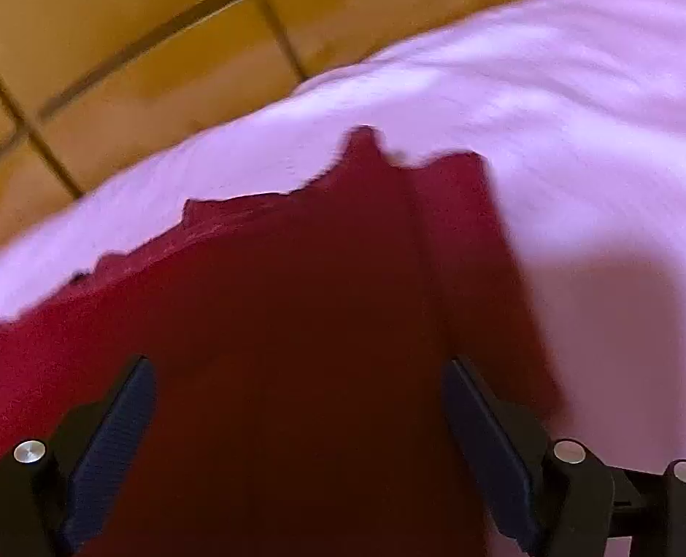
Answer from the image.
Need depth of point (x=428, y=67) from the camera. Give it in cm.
33 cm from the camera.
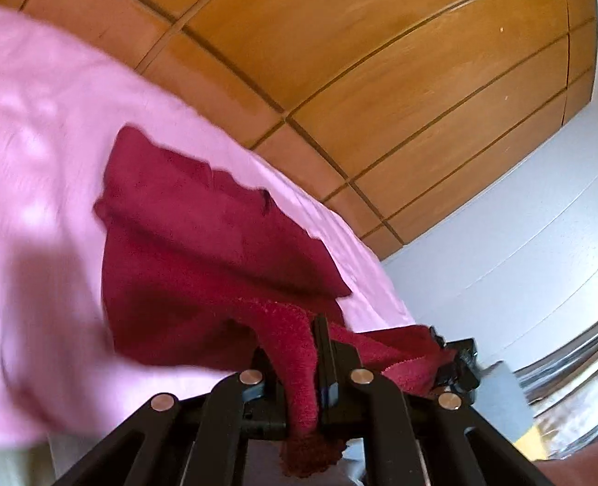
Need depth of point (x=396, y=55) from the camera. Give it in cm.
64 cm from the camera.
